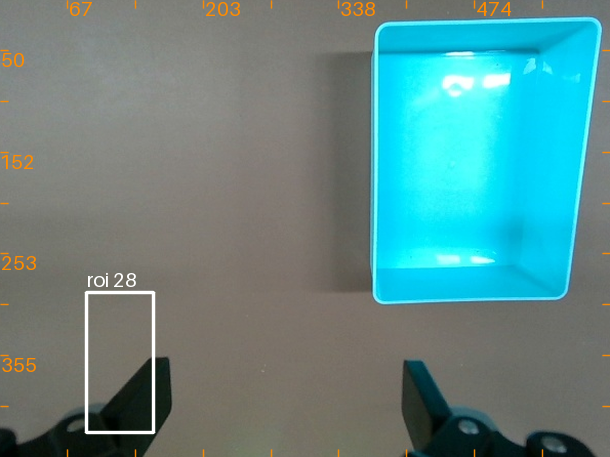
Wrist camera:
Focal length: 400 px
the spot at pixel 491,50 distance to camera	50.8 centimetres
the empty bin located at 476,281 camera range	52.9 centimetres
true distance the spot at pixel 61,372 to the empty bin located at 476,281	64.6 centimetres
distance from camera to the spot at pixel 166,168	55.5 centimetres
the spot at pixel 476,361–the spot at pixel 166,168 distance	54.9 centimetres
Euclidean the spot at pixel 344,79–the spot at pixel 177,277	36.8 centimetres
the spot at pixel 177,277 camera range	59.2 centimetres
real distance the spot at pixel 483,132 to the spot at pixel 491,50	10.5 centimetres
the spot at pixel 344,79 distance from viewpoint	52.1 centimetres
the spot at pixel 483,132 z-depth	53.3 centimetres
